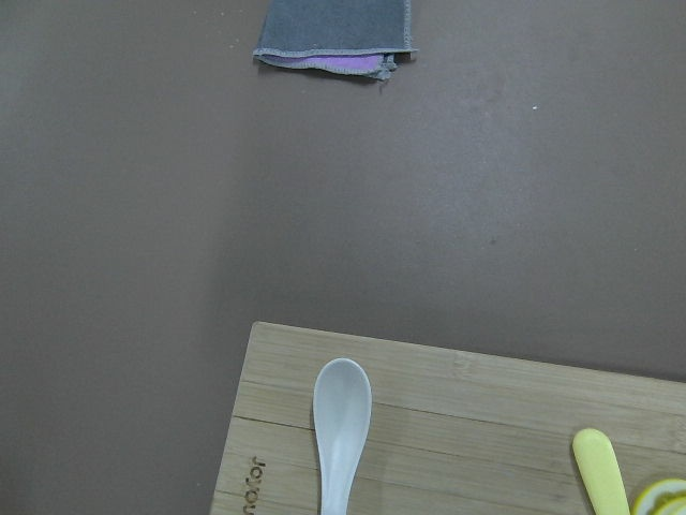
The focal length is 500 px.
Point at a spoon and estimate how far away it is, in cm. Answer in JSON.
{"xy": [341, 405], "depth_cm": 30.6}
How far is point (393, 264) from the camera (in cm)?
36.5
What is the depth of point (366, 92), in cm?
42.0
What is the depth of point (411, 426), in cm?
31.0
